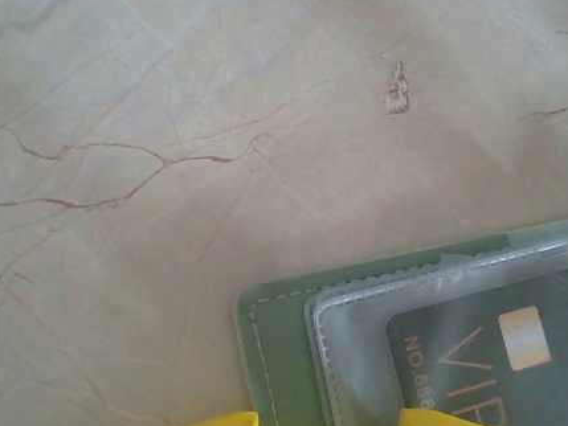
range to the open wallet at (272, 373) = 9.6 centimetres
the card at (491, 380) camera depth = 9.4 centimetres
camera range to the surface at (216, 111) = 10.1 centimetres
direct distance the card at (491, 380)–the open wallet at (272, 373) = 4.2 centimetres
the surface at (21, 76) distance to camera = 9.6 centimetres
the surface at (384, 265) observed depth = 10.2 centimetres
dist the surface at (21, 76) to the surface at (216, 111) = 3.4 centimetres
